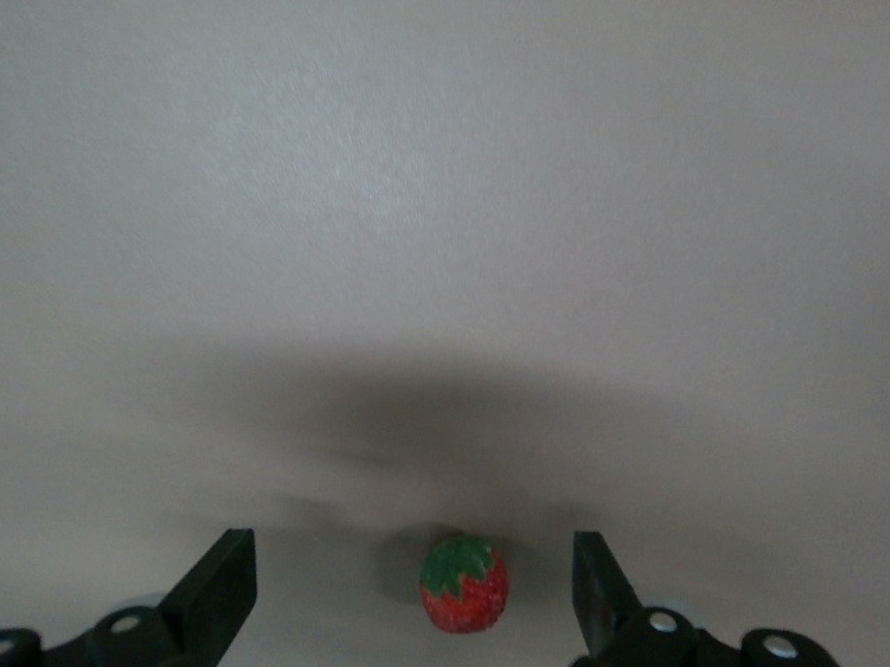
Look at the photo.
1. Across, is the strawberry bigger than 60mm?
no
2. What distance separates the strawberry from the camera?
179mm
